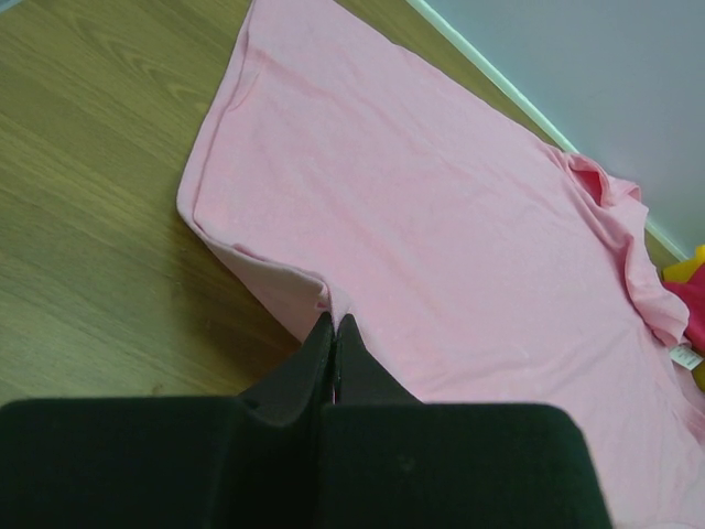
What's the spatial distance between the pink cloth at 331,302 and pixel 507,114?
479mm
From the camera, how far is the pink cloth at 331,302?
156mm
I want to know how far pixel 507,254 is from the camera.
431mm
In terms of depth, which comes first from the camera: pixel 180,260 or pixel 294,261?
pixel 180,260
